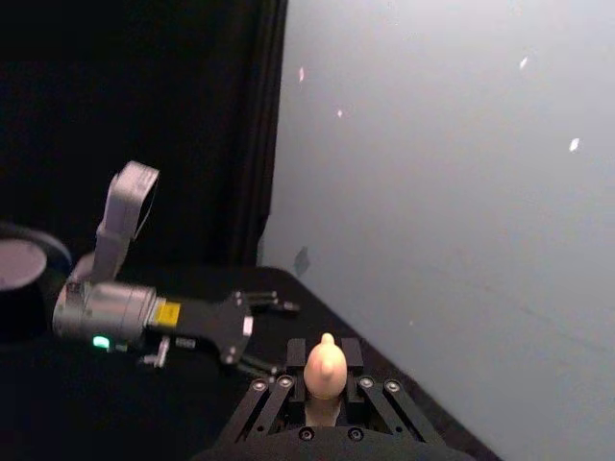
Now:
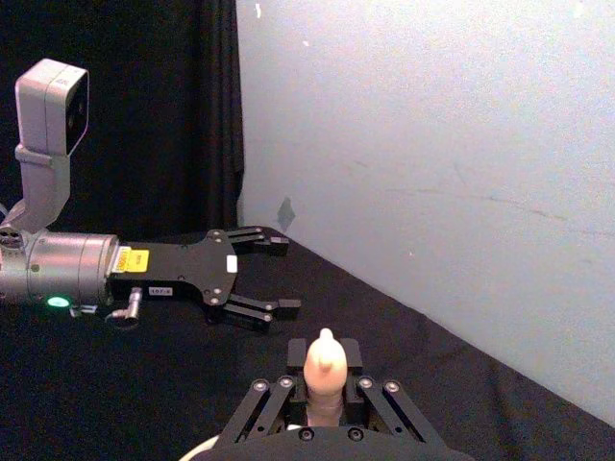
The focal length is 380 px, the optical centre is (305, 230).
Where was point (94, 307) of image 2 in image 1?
[126, 347]
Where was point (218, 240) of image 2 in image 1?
[239, 301]
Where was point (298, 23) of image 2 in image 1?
[334, 95]
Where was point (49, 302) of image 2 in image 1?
[94, 340]
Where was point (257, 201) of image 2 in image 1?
[277, 244]
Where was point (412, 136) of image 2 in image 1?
[423, 218]
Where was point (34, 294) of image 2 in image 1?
[84, 333]
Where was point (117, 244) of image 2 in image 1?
[155, 295]
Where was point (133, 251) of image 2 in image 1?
[167, 303]
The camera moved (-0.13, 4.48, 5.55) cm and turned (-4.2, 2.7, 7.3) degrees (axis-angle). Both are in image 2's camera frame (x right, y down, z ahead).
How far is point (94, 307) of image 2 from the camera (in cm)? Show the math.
Match in image 1: (126, 347)
Lens distortion: small
Without the rotation = (126, 347) rotated by (4.2, -2.7, -7.3) degrees = (123, 342)
Disparity in y = 342 − 307 = 35 px
Pixels from centre = 342 − 230 = 112 px
Depth = (focal length × move down − pixels from centre × move ahead) / disparity = (380 × 4.48 − 112 × 5.55) / 35 = (1702.4 − 621.6) / 35 = 1080.8 / 35 = 30.9 cm
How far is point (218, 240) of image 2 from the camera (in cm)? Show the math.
Match in image 1: (239, 301)
Lens distortion: small
Without the rotation = (239, 301) rotated by (4.2, -2.7, -7.3) degrees = (229, 282)
Disparity in y = 282 − 240 = 42 px
Pixels from centre = 282 − 230 = 52 px
Depth = (focal length × move down − pixels from centre × move ahead) / disparity = (380 × 4.48 − 52 × 5.55) / 42 = (1702.4 − 288.6) / 42 = 1413.8 / 42 = 33.7 cm
